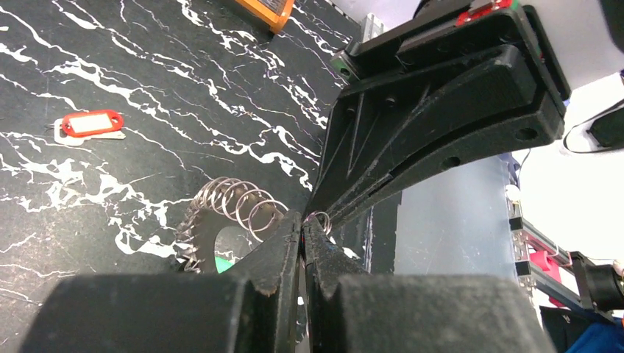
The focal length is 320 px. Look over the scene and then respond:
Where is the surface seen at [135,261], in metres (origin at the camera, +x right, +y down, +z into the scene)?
(-0.147, 0.070, 0.271)

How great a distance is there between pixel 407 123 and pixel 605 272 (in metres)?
1.00

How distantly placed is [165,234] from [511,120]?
28.0 centimetres

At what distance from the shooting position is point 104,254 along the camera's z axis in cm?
26.0

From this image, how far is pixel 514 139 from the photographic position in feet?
0.44

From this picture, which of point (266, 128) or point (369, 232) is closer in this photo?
point (266, 128)

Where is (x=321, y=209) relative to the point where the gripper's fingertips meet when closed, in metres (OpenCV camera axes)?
(0.010, -0.002, 0.019)

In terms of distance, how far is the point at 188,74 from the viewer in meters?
0.36

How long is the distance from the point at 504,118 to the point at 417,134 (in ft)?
0.11

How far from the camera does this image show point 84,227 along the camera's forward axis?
0.26 metres

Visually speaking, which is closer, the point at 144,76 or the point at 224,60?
the point at 144,76

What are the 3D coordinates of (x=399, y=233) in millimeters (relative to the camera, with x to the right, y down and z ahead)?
(143, 83, 491)

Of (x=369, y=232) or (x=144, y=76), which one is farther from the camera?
(x=369, y=232)

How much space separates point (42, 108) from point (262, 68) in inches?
9.96

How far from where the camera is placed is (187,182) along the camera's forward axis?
1.055ft

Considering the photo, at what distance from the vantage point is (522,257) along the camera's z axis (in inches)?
27.88

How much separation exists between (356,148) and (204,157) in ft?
0.72

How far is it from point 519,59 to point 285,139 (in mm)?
324

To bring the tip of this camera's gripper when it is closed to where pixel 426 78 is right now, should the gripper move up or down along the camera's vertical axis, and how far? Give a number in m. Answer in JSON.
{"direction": "up", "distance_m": 0.063}

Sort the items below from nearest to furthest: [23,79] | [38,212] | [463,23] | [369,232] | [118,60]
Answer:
[463,23] < [38,212] < [23,79] < [118,60] < [369,232]

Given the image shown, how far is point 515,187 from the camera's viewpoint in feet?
2.65

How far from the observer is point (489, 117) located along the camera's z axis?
0.434ft

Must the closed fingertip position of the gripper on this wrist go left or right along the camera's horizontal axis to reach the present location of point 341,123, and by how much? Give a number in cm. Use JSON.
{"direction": "right", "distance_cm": 2.3}

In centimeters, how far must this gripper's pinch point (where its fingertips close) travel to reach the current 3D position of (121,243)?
20.0

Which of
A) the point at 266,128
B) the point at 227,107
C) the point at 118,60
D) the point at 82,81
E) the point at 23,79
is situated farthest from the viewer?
the point at 266,128

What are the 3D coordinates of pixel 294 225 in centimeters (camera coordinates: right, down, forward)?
(-0.4, 1.8, 12.3)

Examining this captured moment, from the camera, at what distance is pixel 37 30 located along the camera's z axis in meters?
0.29
